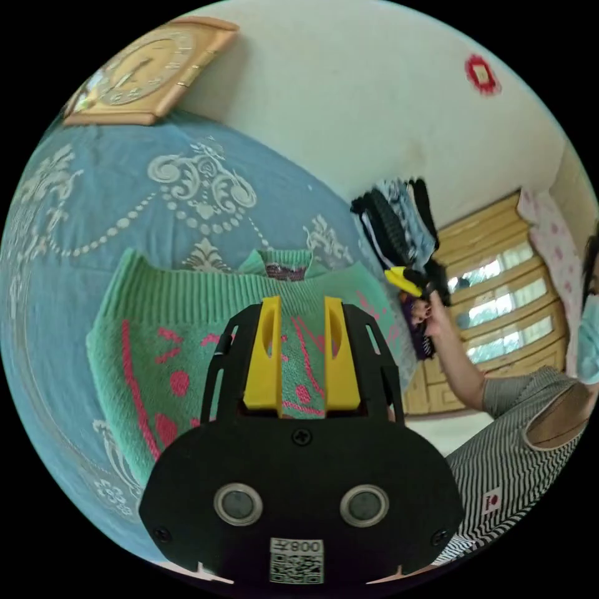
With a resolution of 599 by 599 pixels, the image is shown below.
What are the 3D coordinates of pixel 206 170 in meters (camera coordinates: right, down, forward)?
(-0.277, -0.390, 0.370)

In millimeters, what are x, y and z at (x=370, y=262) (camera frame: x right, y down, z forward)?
(432, -267, 1028)

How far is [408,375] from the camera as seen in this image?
907 millimetres

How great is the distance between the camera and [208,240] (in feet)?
1.100

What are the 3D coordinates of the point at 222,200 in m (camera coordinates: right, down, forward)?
(-0.211, -0.277, 0.389)

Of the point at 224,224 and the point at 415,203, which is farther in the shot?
the point at 415,203

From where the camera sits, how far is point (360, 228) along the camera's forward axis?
3.564ft

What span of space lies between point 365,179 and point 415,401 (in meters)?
2.907

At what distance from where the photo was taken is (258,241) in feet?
1.440

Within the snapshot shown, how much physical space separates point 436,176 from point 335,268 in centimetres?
137.1

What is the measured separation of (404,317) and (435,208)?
4.307ft

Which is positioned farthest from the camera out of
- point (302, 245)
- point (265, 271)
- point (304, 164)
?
point (304, 164)

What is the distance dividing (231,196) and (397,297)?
126.8 centimetres

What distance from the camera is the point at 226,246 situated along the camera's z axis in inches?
14.40

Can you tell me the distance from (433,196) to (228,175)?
178.0 centimetres

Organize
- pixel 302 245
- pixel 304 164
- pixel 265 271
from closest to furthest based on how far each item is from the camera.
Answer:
pixel 265 271, pixel 302 245, pixel 304 164

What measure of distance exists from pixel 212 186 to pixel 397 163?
3.866ft

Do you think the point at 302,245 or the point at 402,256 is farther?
the point at 402,256

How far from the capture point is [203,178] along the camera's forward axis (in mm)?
357

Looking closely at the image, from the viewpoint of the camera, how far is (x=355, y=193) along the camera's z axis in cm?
108.2

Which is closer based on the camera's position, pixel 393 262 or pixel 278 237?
pixel 278 237

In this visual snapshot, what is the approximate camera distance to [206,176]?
367mm

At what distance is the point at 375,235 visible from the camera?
101.6 centimetres
